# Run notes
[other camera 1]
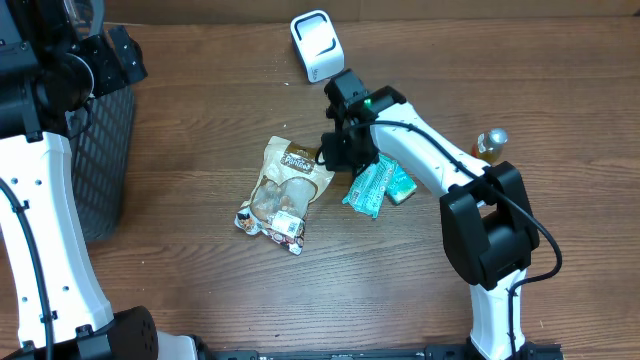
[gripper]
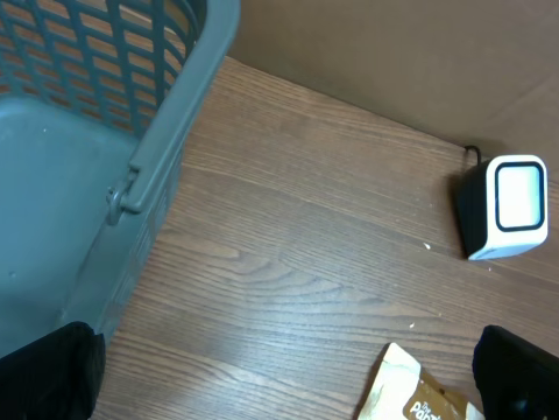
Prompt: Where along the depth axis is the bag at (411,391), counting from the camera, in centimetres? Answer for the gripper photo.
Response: about 44.1 cm

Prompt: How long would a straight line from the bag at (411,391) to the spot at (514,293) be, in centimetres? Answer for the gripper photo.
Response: about 20.3 cm

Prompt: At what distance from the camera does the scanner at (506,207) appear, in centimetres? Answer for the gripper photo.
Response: about 45.8 cm

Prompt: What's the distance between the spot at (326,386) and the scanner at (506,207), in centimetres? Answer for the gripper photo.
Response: about 30.3 cm

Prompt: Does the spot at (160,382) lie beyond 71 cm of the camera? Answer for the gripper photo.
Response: no

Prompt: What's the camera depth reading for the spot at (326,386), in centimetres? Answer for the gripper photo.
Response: about 42.5 cm

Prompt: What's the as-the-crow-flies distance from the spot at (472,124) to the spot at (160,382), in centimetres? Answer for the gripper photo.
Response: about 51.2 cm

